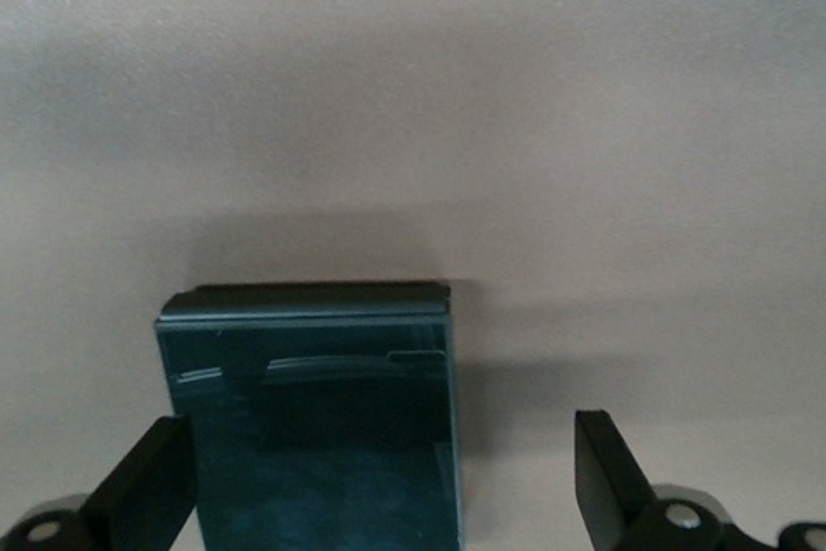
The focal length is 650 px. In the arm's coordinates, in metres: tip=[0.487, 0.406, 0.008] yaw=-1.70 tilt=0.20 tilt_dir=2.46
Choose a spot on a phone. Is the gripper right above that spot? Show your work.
Phone: pixel (316, 446)
Spot straight below the gripper: (385, 424)
Error right in the image ~ -0.014 m
Error up in the image ~ 0.003 m
Image right, in the arm's axes = (cos(yaw), sin(yaw)) = (cos(-1.70), sin(-1.70)) = (-0.129, -0.992)
Image up, in the arm's axes = (-sin(yaw), cos(yaw)) = (0.992, -0.129)
Move = error right * image right + error up * image up = -0.014 * (-0.129, -0.992) + 0.003 * (0.992, -0.129) = (0.005, 0.014) m
Goal = tip + move = (0.487, 0.406) + (0.005, 0.014) = (0.492, 0.420) m
Length of the move = sqrt(0.005**2 + 0.014**2) = 0.015 m
Lined up (within 0.02 m)? 0.015 < 0.02, so yes
